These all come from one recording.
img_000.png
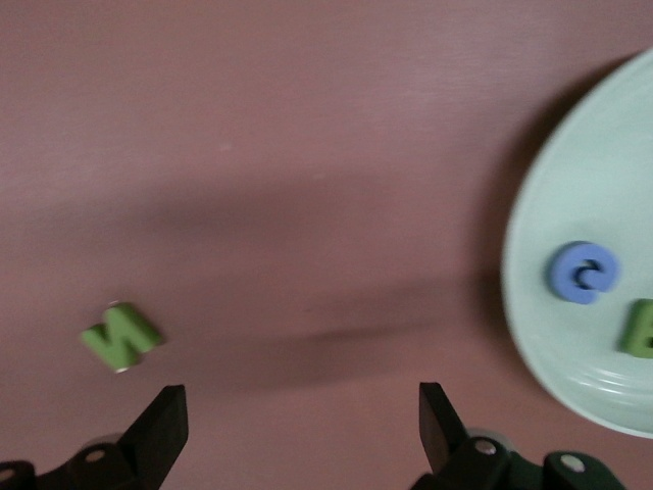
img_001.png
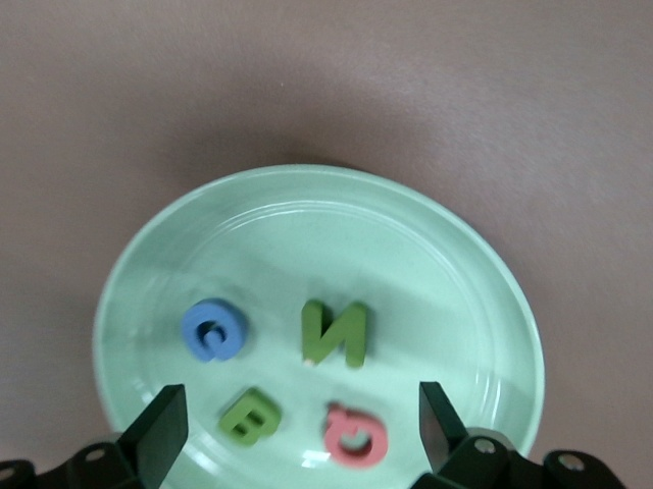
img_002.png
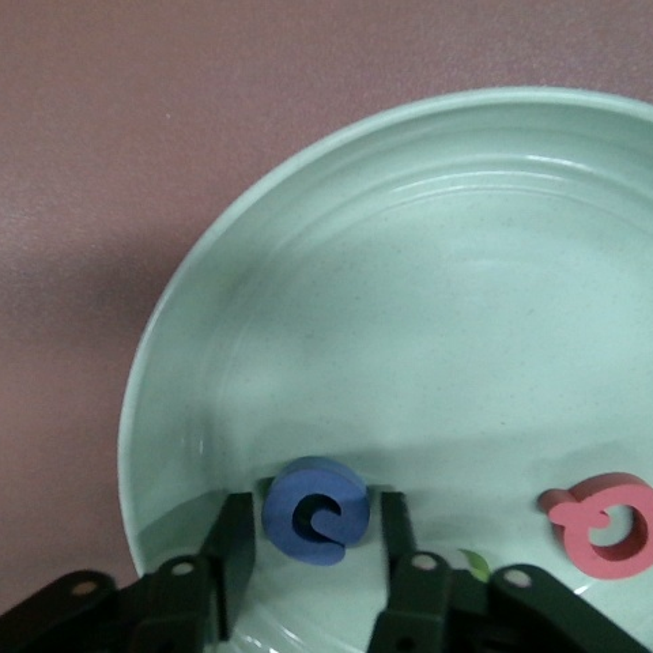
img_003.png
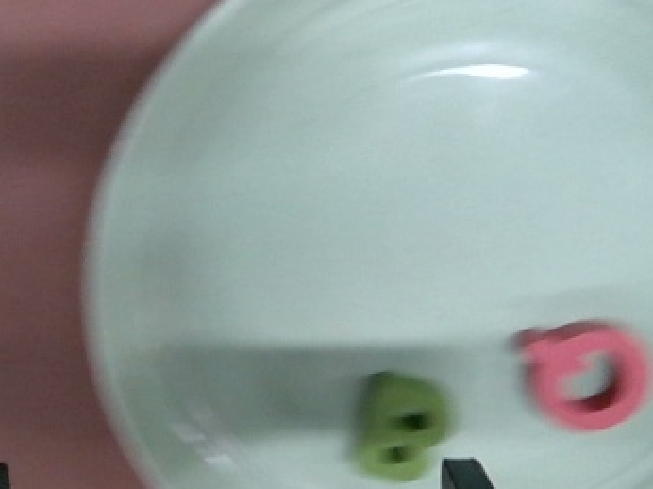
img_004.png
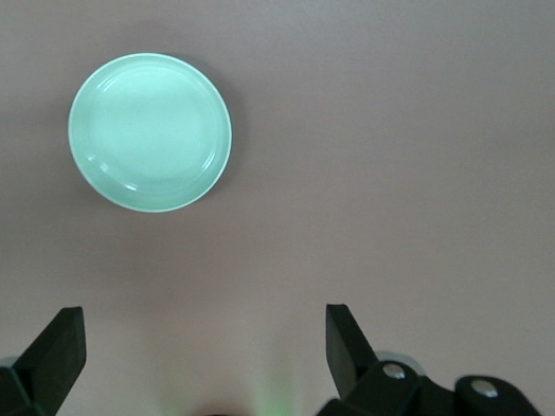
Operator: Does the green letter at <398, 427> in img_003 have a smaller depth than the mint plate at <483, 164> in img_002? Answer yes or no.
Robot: no
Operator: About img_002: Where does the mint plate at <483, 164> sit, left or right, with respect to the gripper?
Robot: right
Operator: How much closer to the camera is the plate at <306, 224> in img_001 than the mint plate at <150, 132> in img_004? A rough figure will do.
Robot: 0.34 m
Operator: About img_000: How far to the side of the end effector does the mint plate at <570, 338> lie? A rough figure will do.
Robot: 0.14 m to the right
